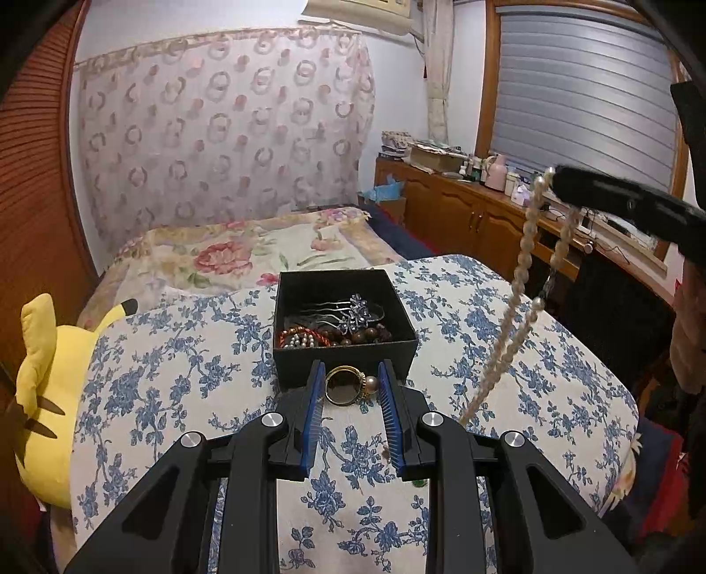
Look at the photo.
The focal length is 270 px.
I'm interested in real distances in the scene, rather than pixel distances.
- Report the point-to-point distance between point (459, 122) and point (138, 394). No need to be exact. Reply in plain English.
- Looks like 238 cm.
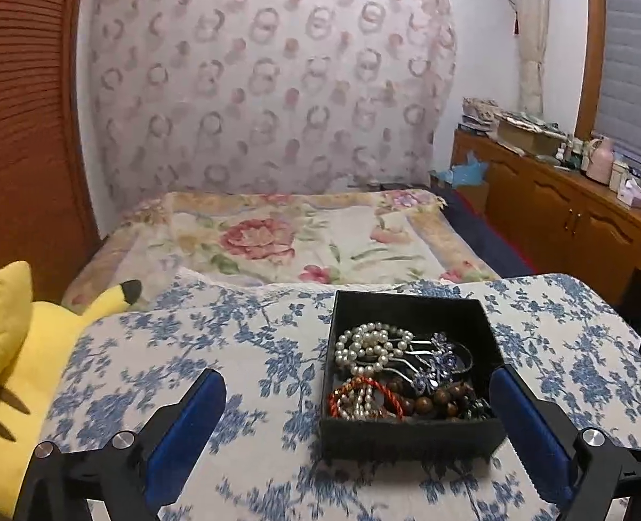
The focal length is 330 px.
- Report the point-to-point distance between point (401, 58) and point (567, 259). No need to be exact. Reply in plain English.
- Looks like 152 cm.
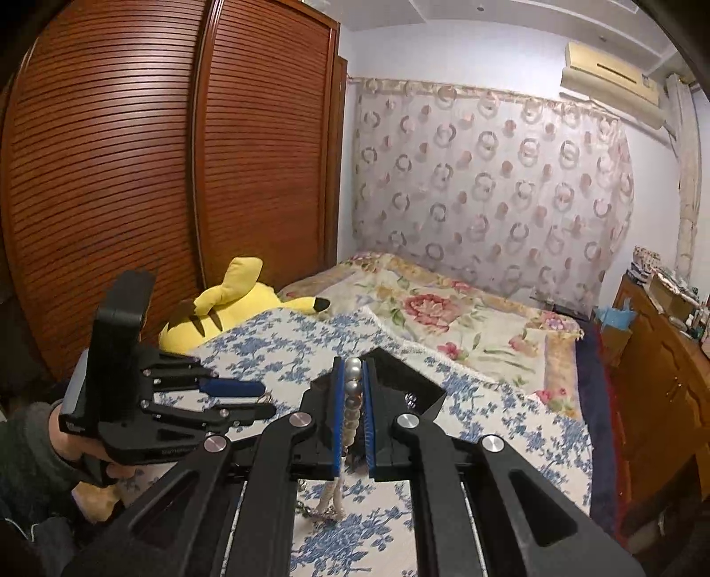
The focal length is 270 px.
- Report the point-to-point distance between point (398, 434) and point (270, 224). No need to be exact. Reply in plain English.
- Looks like 115 cm.
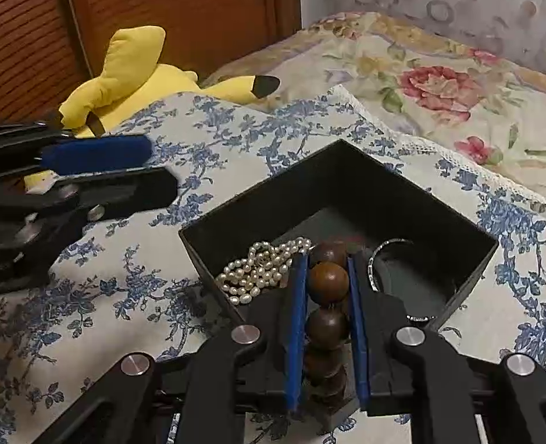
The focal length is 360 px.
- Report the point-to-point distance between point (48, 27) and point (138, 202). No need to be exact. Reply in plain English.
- Looks like 80 cm.
